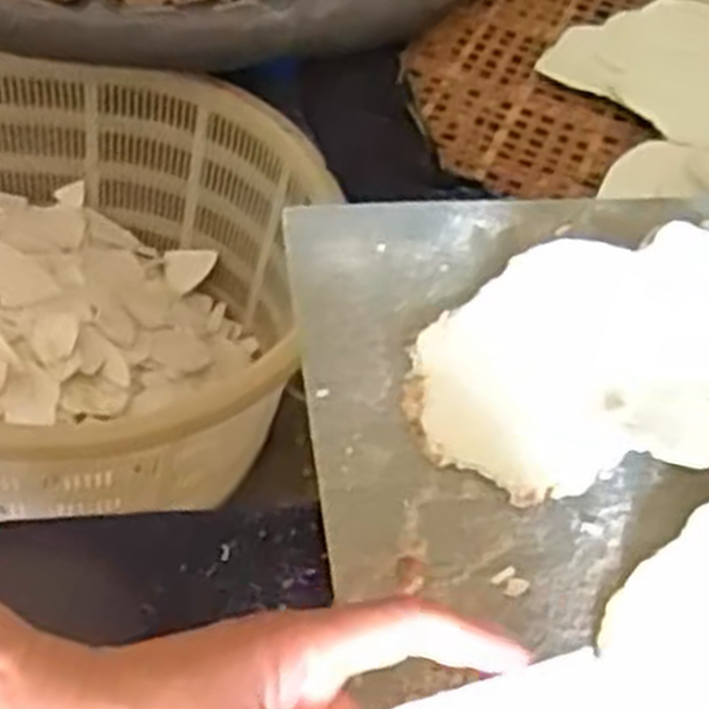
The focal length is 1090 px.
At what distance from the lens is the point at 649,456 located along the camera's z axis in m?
0.448

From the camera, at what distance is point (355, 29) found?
3.508 feet

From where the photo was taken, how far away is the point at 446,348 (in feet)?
1.586

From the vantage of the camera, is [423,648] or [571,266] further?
[571,266]

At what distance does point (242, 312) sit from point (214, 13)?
0.980 feet

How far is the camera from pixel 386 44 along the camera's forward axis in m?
1.086

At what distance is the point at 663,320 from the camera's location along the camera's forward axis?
1.609 ft

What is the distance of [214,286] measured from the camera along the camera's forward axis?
115.8 cm

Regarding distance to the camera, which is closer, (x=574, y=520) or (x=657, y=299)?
(x=574, y=520)

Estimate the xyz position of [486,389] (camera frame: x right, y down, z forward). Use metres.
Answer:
(0.056, 0.015, 0.467)

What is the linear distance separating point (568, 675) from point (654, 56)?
869 mm

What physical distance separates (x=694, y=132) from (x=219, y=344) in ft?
1.652

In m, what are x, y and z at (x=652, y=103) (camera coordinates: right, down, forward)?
(0.280, -0.236, 1.033)

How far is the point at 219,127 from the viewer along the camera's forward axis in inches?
42.11

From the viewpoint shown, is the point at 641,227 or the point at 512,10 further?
the point at 512,10

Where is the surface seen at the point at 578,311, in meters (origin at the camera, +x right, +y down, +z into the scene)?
(0.101, -0.019, 0.492)

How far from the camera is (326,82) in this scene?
3.375 ft

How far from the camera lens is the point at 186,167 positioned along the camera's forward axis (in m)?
1.106

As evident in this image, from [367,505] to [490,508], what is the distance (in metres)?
0.049

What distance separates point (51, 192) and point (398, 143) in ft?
1.229

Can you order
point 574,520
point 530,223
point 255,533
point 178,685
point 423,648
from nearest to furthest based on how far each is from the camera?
point 178,685 < point 423,648 < point 574,520 < point 255,533 < point 530,223

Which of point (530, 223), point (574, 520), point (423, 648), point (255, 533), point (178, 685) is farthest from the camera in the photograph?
point (530, 223)

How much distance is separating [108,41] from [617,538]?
2.431 ft
